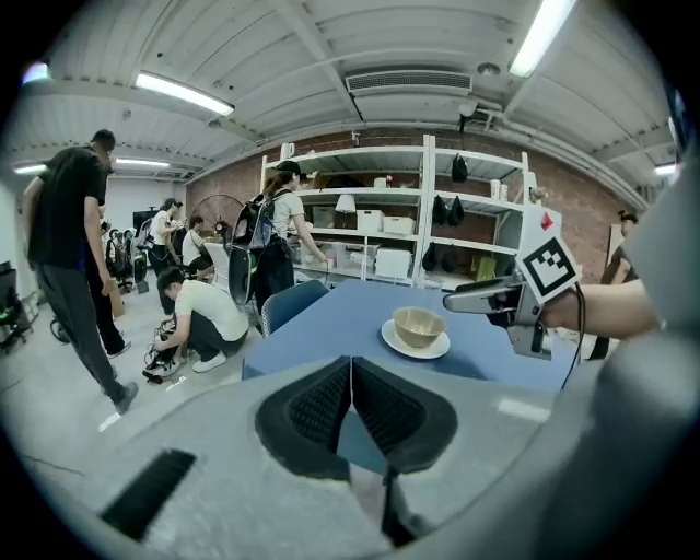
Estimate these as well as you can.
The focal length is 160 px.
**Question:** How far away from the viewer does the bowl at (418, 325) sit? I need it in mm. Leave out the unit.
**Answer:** 344

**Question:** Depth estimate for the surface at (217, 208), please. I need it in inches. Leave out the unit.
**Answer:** 120.6

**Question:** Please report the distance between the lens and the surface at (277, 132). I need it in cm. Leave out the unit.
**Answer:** 223.2

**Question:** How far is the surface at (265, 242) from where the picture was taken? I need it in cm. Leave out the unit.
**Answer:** 107.1

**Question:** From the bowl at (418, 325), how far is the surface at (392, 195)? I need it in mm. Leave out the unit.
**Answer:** 1510

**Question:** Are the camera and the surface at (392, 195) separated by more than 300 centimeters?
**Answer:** No

